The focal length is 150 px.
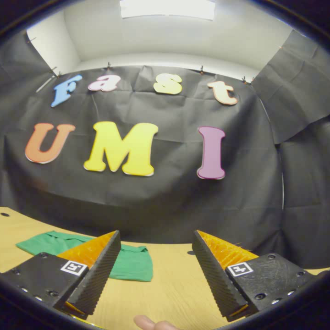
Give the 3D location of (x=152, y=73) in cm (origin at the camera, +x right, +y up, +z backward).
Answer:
(-8.9, 82.0, -93.2)

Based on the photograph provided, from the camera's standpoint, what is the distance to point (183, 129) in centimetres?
78.3

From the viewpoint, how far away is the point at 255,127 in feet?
2.631

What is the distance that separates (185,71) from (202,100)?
1.355 feet

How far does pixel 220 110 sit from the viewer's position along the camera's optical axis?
33.24 inches

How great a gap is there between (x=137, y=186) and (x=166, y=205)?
0.167 metres

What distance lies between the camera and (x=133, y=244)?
538 millimetres

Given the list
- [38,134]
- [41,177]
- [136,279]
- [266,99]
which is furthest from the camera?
[266,99]

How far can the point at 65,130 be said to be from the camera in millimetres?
693

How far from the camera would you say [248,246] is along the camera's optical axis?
1.799 ft

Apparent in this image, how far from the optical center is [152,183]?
671 mm

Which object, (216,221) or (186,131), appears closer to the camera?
(216,221)

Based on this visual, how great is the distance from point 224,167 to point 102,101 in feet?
2.786

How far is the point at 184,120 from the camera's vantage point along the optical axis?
80.9cm

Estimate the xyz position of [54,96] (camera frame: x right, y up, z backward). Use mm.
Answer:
(-849, 621, -770)

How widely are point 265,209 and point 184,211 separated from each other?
447mm

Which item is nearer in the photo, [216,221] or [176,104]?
[216,221]

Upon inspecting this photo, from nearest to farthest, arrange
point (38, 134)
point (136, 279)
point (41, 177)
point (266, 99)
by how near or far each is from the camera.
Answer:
point (136, 279) < point (41, 177) < point (38, 134) < point (266, 99)

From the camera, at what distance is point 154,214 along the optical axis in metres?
0.642

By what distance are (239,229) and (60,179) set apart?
946 mm

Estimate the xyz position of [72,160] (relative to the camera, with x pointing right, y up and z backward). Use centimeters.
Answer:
(-47.2, 2.9, -63.9)

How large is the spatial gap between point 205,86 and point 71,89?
1031mm
